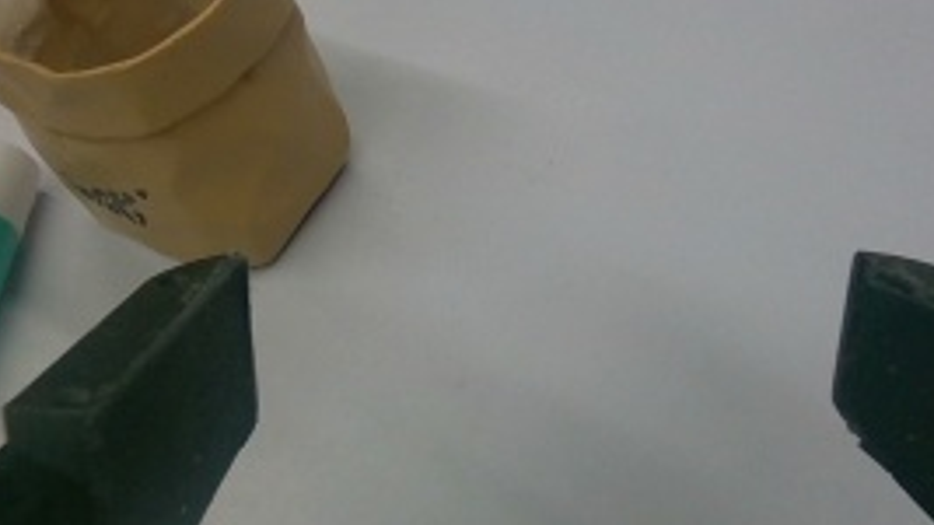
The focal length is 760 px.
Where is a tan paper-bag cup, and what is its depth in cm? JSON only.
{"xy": [169, 99], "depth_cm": 16.0}
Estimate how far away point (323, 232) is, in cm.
21.7
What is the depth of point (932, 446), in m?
0.079
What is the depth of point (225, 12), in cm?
15.9
